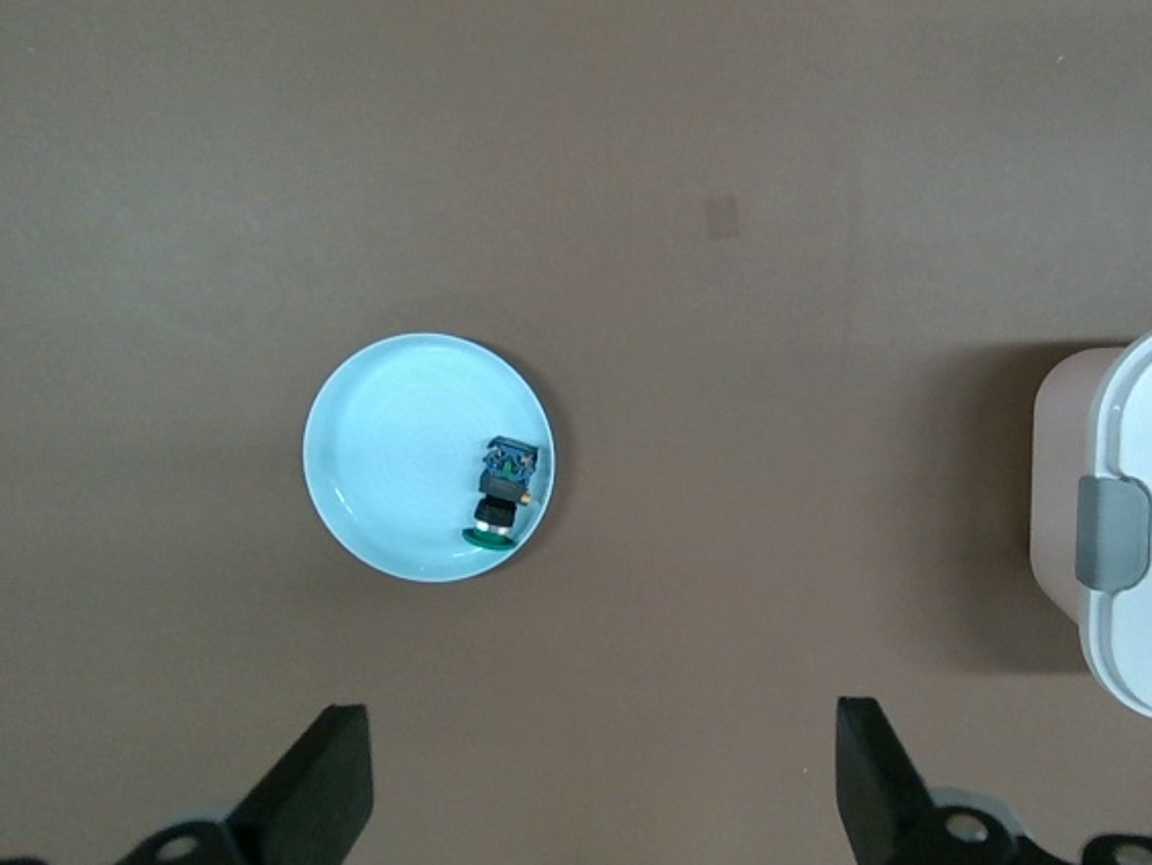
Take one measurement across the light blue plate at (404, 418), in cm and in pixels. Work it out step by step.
Actual span: about 18.4 cm
Edges: (429, 334), (429, 581)
Apparent span = 581 - 334 = 247 px
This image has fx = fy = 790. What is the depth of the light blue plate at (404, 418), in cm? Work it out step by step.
Distance from the camera = focal length * actual span / apparent span = 790 * 18.4 / 247 = 58.9 cm
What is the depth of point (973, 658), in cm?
61.0
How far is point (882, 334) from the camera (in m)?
0.579
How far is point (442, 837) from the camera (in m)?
0.638
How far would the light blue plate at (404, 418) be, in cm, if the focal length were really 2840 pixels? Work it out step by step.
Distance from the camera = focal length * actual span / apparent span = 2840 * 18.4 / 247 = 211.6 cm
